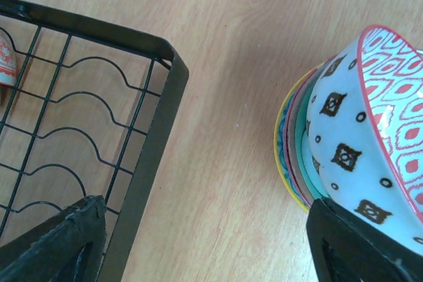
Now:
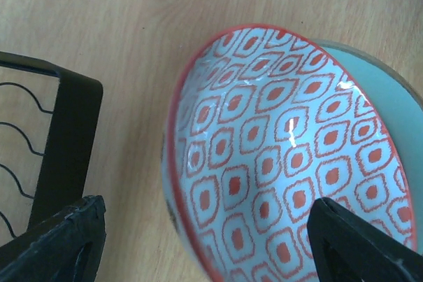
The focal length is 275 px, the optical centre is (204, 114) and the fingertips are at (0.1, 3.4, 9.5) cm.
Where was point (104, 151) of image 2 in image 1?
[176, 132]
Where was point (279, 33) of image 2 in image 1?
[395, 38]
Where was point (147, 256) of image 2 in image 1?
[207, 232]
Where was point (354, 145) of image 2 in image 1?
out of view
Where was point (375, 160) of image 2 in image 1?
out of view
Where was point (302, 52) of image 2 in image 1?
[405, 56]
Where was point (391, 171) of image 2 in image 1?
out of view
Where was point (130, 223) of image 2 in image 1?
[193, 200]
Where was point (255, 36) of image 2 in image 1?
[381, 36]
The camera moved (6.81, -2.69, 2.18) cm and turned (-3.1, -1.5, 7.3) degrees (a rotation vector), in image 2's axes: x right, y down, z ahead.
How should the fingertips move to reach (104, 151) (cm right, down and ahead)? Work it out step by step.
Match in image 1: (176, 132)
Lens distortion: small
With the camera's turn undone = (176, 132) rotated by (3.1, 1.5, -7.3) degrees = (185, 120)
Parallax in x = 185 - 104 = 81 px
Pixels from centre = 185 - 204 = -19 px
Depth = (focal length * move right - pixels from centre * move ahead) / parallax = (275 * 6.81 - (-19) * 2.18) / 81 = (1872.75 - (-41.42)) / 81 = 1914.17 / 81 = 23.6 cm
Right of the camera = (x - centre x) * depth / focal length = (104 - 204) * 23.6 / 275 = -8.6 cm
Down from the camera = (y - centre y) * depth / focal length = (151 - 114) * 23.6 / 275 = 3.2 cm
From the fingertips = (right, down, depth) - fingertips = (-8.6, 3.2, 23.6) - (0.1, 3.4, 9.5) = (-8.7, -0.2, 14.1) cm
Between the fingers? no
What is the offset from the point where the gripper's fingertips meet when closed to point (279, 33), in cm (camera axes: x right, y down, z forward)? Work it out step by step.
Match in image 1: (395, 38)
Lens distortion: small
With the camera's turn undone = (395, 38) rotated by (3.1, 1.5, -7.3) degrees = (397, -5)
Parallax in x = 397 - 279 = 118 px
Pixels from centre = 397 - 204 = 193 px
Depth = (focal length * move right - pixels from centre * move ahead) / parallax = (275 * 6.81 - 193 * 2.18) / 118 = (1872.75 - 420.74) / 118 = 1452.01 / 118 = 12.3 cm
Right of the camera = (x - centre x) * depth / focal length = (279 - 204) * 12.3 / 275 = 3.4 cm
Down from the camera = (y - centre y) * depth / focal length = (33 - 114) * 12.3 / 275 = -3.6 cm
From the fingertips = (right, down, depth) - fingertips = (3.4, -3.6, 12.3) - (0.1, 3.4, 9.5) = (3.3, -7.0, 2.8) cm
Between the fingers? no
